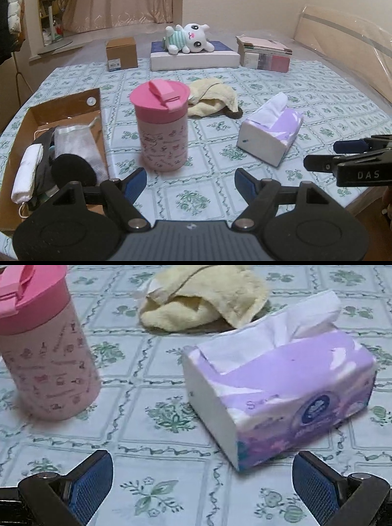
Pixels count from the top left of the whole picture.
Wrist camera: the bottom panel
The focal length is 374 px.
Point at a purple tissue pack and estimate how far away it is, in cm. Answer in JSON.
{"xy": [278, 392], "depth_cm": 25.8}
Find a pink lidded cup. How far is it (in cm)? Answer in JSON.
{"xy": [36, 342], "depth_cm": 29.8}
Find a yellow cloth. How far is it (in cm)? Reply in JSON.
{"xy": [204, 297], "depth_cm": 41.2}
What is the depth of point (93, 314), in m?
0.491
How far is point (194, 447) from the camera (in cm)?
31.0
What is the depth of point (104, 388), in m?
0.383
